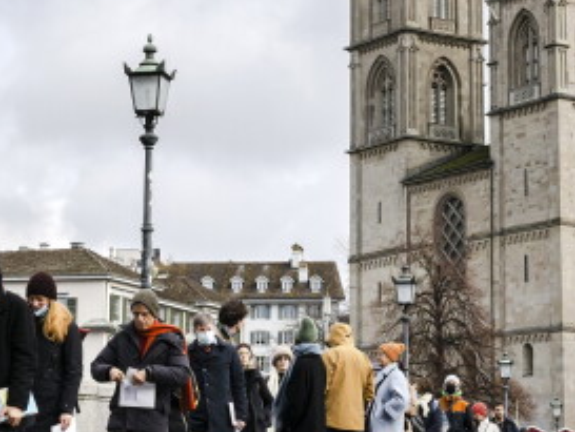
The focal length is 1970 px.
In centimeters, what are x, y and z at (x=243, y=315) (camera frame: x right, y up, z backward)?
(-38, -85, -1704)

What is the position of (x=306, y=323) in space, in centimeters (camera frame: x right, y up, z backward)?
(16, -90, -1657)

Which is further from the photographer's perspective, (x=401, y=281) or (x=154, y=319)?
(x=401, y=281)

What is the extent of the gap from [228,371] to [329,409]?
6.17 ft

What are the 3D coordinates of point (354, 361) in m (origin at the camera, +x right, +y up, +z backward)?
(0.59, -1.29, -17.53)

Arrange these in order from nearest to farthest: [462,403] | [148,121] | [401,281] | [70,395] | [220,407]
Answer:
[70,395] → [220,407] → [148,121] → [462,403] → [401,281]

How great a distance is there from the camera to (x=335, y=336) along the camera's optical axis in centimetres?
1760

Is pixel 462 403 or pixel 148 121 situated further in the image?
pixel 462 403

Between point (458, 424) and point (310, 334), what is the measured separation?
9103 mm

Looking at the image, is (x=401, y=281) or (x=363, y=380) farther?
(x=401, y=281)

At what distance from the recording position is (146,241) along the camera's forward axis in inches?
782

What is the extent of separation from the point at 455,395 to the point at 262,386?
222 inches

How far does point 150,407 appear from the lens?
14.2 m

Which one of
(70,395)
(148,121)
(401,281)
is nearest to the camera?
(70,395)

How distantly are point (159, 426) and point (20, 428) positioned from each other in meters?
1.57

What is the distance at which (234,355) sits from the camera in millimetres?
16035

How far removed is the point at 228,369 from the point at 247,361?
12.4 ft

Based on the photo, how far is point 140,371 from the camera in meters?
14.0

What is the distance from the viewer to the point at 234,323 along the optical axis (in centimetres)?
1700

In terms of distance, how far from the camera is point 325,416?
16.4m

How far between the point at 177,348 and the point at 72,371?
1.39 metres

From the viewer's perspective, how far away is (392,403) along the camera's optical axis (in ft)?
68.2

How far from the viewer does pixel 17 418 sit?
11.7 meters
